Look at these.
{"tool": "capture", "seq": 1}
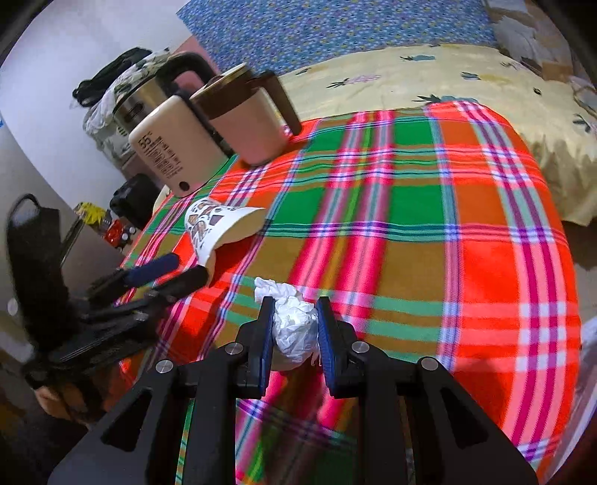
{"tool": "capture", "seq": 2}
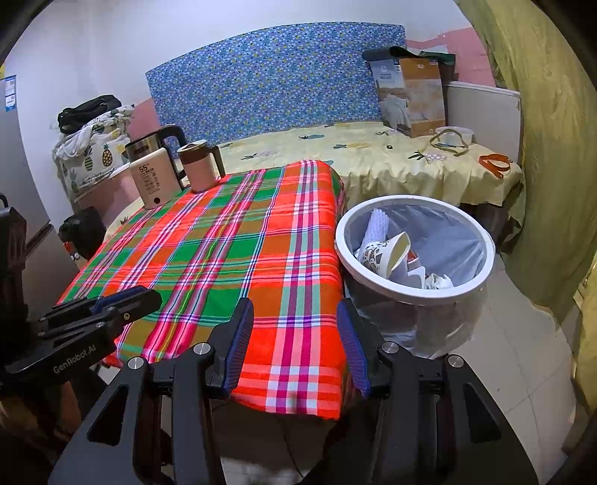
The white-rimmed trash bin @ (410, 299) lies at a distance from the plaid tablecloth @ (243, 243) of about 250 mm.
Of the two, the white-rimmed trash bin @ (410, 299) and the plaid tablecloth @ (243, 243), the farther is the plaid tablecloth.
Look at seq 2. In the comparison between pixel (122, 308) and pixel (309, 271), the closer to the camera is pixel (122, 308).
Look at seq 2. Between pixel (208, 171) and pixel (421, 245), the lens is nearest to pixel (421, 245).
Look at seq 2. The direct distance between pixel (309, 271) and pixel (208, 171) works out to 456 mm.
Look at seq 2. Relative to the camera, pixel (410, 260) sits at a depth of 348 mm.
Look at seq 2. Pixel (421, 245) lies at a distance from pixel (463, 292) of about 213 mm.
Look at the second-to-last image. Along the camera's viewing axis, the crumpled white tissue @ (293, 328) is 100 mm out.
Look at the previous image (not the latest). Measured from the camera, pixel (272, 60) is 1024 mm away.
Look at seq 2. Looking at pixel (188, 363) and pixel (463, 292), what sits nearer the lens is pixel (188, 363).
